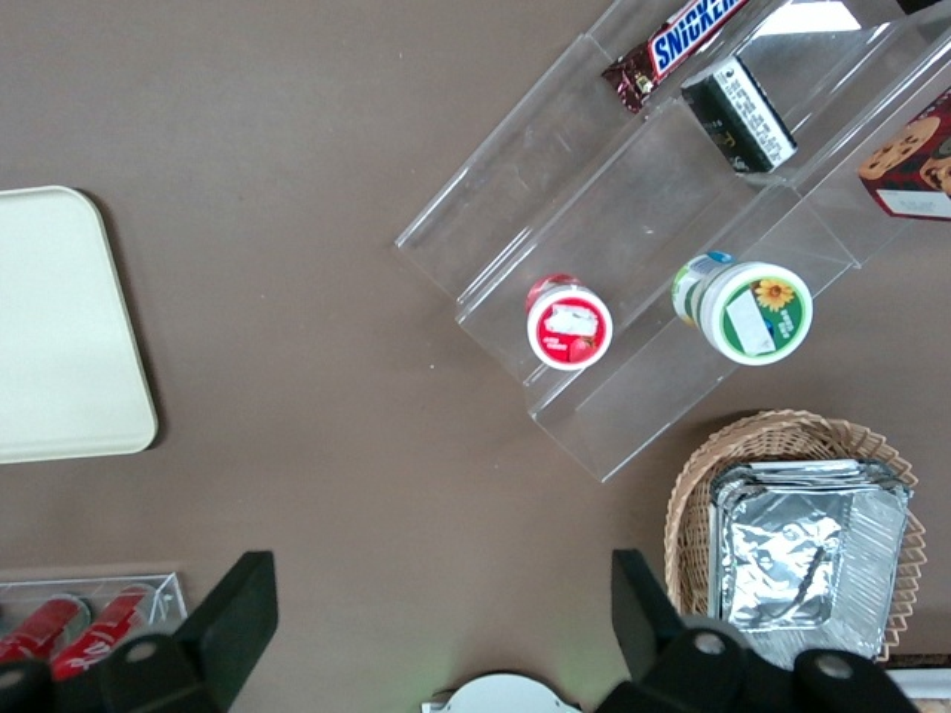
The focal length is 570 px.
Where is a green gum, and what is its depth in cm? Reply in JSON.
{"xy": [749, 309], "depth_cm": 29.9}
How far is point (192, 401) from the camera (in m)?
0.578
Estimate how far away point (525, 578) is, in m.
0.625
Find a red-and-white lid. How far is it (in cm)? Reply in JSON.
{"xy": [568, 321], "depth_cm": 36.9}
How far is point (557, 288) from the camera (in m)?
0.376
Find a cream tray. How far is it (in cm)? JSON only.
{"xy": [58, 318], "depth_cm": 55.5}
